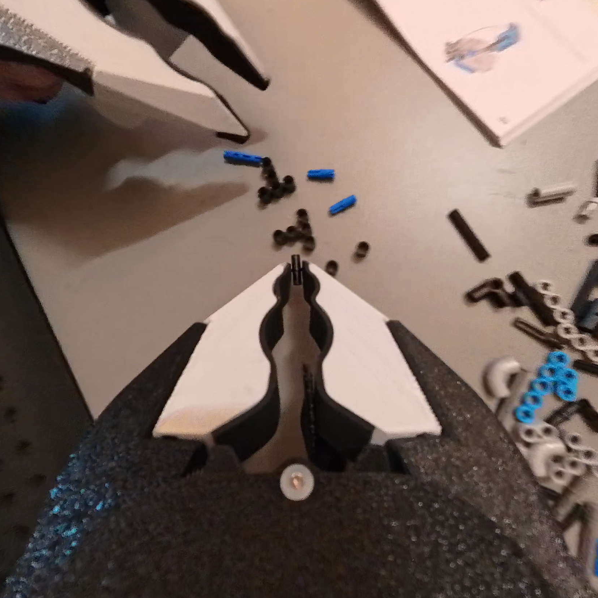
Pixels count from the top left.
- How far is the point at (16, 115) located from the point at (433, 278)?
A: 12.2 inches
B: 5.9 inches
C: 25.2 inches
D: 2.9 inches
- A
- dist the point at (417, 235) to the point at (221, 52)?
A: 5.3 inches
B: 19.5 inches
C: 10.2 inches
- A
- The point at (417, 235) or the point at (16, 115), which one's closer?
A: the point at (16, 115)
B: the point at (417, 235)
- B
